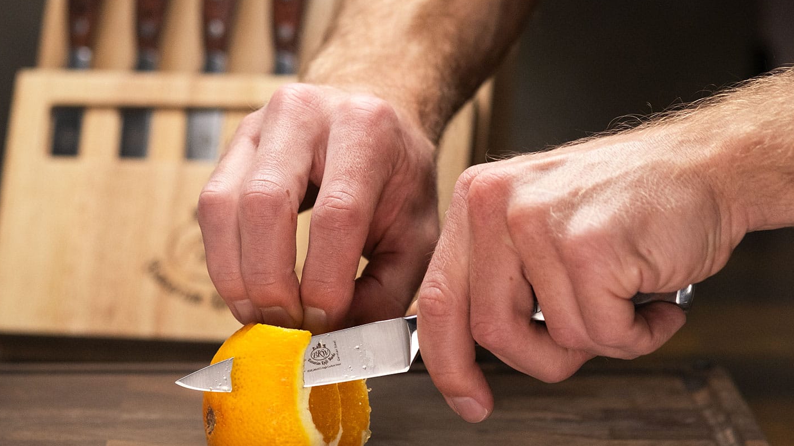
Q: Determine the distance from the orange at 281,416 to the paring knife at 367,350. [centimetres] Just the number.
A: 4.2
Q: Next: the spot at 717,122 or the spot at 408,160, which is closer to the camera?
A: spot at 717,122
Q: Which one's nearer, the spot at 473,193 or the spot at 403,171?
A: spot at 473,193
Q: Estimate the distance between the camera and the orange at 281,416. [centimetres] Just the number.
A: 54.8
Q: Range to the paring knife at 367,350, in centimetres? Just the number.
A: 54.7
Q: dist the spot at 717,122 to the spot at 403,171, in centimetres? Just the number.
A: 14.4
